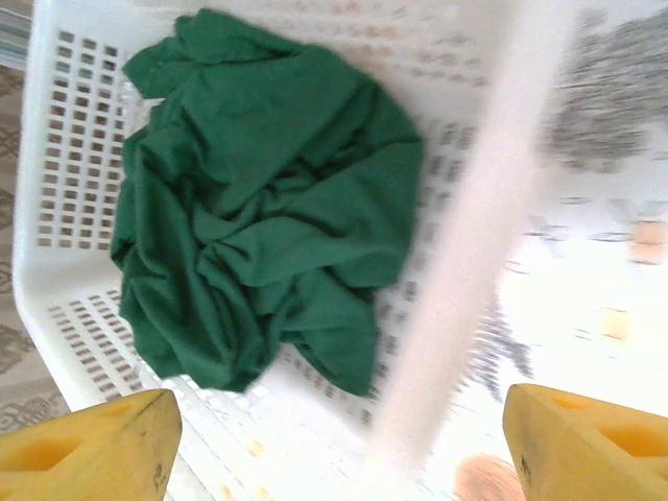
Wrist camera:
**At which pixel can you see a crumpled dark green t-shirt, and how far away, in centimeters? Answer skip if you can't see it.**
261,198, 23 centimeters

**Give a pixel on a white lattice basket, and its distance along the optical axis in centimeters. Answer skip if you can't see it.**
73,157, 32 centimeters

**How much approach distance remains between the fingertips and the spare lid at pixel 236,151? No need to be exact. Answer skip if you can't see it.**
skip

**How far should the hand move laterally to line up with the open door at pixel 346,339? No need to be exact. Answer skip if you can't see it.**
skip

